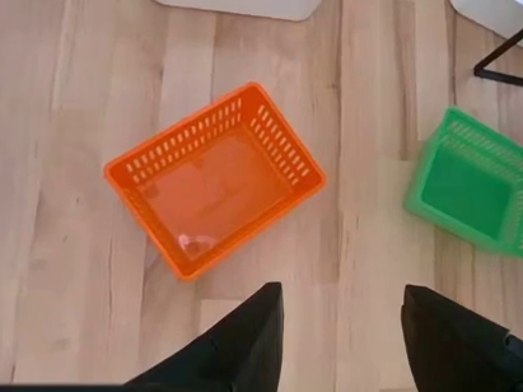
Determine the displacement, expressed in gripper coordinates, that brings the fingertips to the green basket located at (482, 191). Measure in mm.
Move the gripper 189mm right, 74mm down and 368mm forward.

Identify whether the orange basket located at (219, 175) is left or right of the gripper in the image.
That's left.

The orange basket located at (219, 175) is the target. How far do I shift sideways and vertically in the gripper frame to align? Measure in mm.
Move the gripper 99mm left and 37mm down.

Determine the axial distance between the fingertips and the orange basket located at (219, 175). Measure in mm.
About 295mm, forward only.

